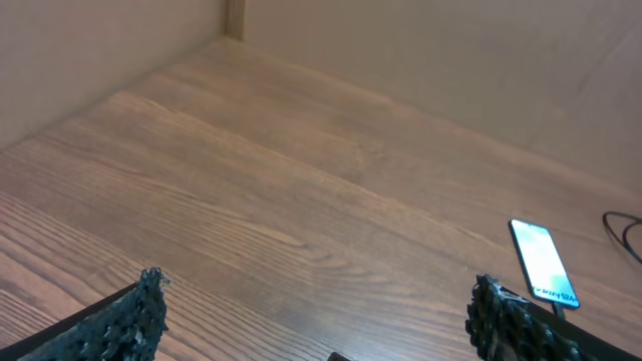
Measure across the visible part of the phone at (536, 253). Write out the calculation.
Real size ≈ 16.0 cm
Edges: (522, 220), (557, 303)
Size in pixels = √((557 - 522)² + (303 - 220)²) = 90 px
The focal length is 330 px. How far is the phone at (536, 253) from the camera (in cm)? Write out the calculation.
Depth = focal length × real size / size in pixels = 330 × 16.0 / 90 = 58.7 cm
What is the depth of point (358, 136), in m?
0.698
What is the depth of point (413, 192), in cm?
60.7
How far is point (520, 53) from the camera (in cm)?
70.7
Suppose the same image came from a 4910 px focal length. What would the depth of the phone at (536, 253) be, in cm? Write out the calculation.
Depth = focal length × real size / size in pixels = 4910 × 16.0 / 90 = 872.9 cm
